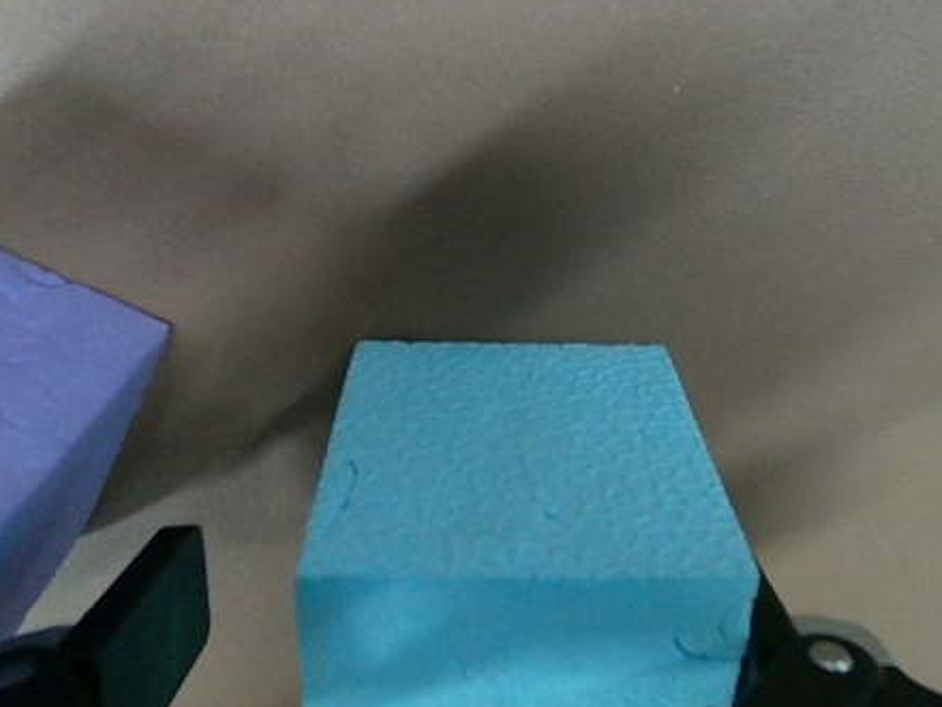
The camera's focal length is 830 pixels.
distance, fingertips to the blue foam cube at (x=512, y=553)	2.4 in
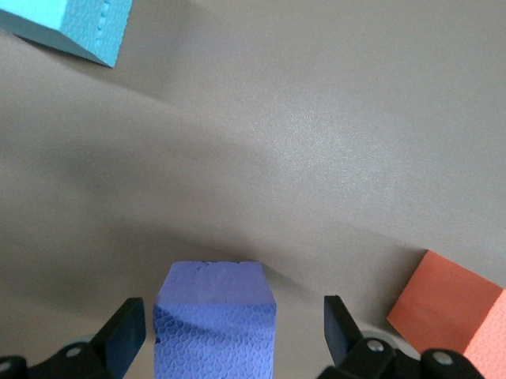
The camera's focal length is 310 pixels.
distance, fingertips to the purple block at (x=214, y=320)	0.8 in
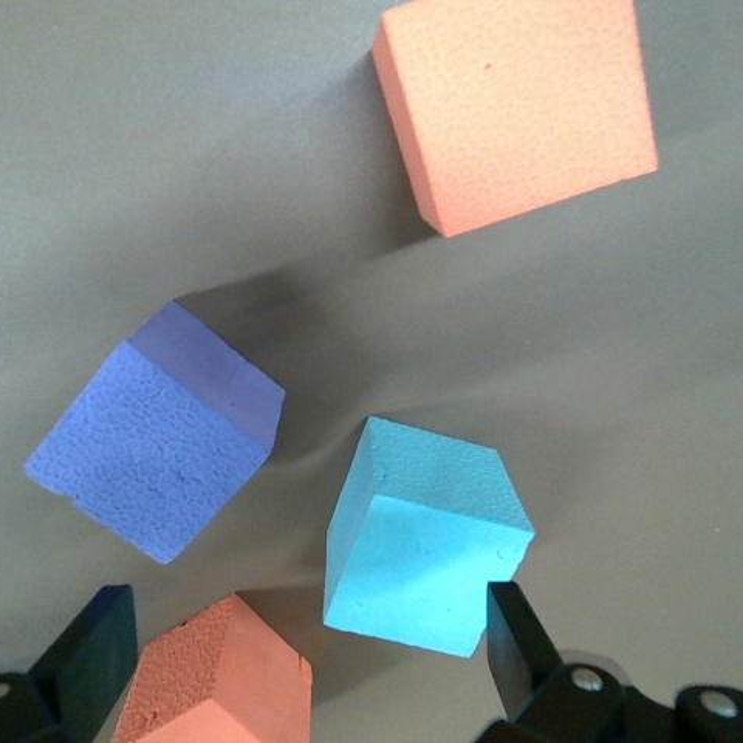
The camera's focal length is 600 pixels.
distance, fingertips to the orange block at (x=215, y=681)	4.5 in
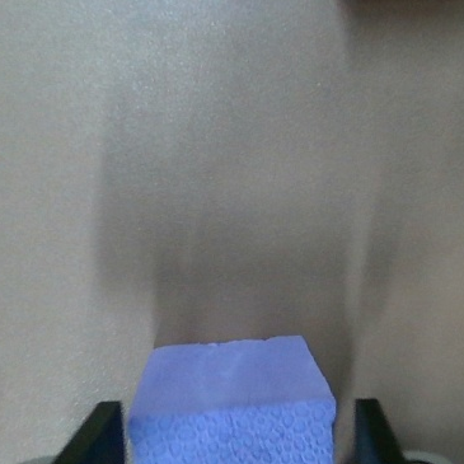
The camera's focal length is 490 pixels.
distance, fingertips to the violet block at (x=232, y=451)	1.2 in
